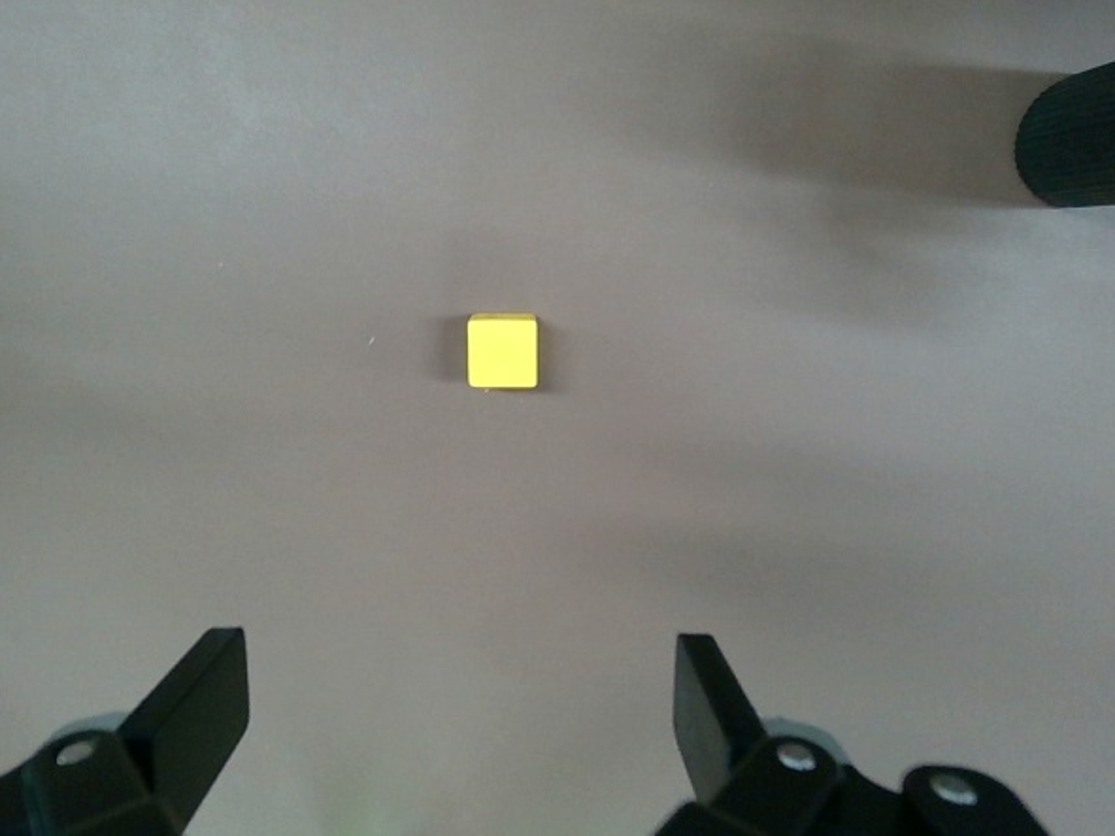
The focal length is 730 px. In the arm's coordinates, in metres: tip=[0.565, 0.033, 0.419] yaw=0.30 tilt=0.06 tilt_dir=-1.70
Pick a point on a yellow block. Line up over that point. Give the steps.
Yellow block: at (506, 351)
Going straight down, the gripper lands at: (507, 384)
Error right in the picture ≈ 0.000 m
Error up in the picture ≈ 0.023 m
Picture right, in the arm's axes = (cos(yaw), sin(yaw)) = (cos(0.30), sin(0.30)) = (0.955, 0.296)
Picture up, in the arm's axes = (-sin(yaw), cos(yaw)) = (-0.296, 0.955)
Move = error right × picture right + error up × picture up = 0.000 × (0.955, 0.296) + 0.023 × (-0.296, 0.955) = (-0.007, 0.022) m
Goal = tip + move = (0.565, 0.033) + (-0.007, 0.022) = (0.558, 0.055) m
Distance to move = √((-0.007)² + 0.022²) = 0.023 m
Lined up before the move (within 0.02 m)? 0.023 ≥ 0.02, so no
